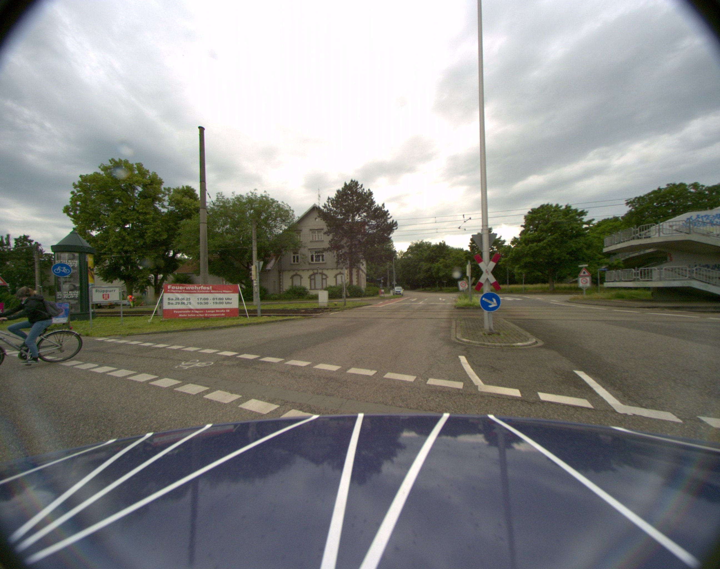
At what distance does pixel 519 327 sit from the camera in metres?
10.2

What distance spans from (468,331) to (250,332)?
27.0ft

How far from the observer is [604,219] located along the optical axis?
181 feet

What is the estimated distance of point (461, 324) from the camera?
10521 millimetres

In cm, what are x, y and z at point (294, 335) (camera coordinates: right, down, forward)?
(-238, 171, 898)

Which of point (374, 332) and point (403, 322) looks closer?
point (374, 332)

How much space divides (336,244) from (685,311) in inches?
1160

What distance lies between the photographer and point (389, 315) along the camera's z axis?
15822 millimetres

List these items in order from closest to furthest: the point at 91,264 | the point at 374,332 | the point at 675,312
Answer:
the point at 374,332, the point at 675,312, the point at 91,264

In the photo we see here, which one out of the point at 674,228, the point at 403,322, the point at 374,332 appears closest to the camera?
the point at 374,332

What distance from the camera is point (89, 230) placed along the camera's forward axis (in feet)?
117

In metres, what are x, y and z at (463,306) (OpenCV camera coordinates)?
(7.28, 1.32, 18.03)

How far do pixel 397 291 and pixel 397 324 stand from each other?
36.1 m

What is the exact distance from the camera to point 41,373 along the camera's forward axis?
5368 mm

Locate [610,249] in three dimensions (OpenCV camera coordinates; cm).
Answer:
(1977, -304, 2005)

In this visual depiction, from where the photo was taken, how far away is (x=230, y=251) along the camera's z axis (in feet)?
114

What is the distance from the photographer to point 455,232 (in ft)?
53.5

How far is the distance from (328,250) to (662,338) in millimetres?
32826

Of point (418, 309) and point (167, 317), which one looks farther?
point (418, 309)

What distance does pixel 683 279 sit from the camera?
1571cm

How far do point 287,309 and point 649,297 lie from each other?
98.8 feet

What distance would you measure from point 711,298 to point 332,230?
38.0 m

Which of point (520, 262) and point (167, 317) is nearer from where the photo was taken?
point (167, 317)
